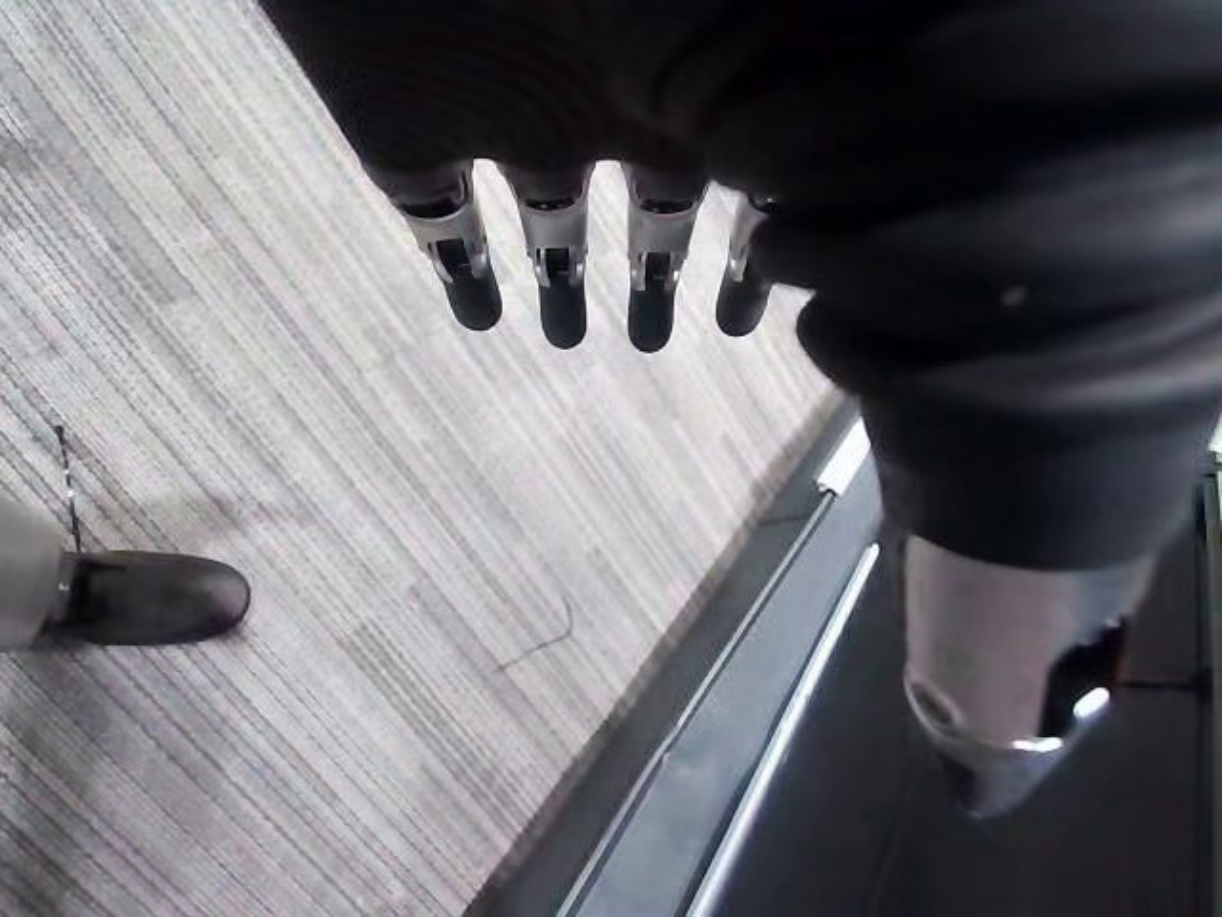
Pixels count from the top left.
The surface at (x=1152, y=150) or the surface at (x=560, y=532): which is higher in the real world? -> the surface at (x=1152, y=150)
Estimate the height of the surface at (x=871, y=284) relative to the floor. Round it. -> roughly 55 cm
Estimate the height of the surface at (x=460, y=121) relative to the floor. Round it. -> roughly 51 cm
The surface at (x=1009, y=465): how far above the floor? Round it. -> roughly 55 cm
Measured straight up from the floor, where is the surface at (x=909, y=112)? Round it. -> roughly 56 cm
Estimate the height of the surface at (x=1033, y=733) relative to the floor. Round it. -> roughly 54 cm
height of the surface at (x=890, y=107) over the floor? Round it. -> roughly 56 cm
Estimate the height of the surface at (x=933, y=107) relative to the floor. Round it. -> roughly 56 cm
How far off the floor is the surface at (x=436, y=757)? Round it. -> roughly 0 cm
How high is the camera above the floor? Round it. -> roughly 58 cm
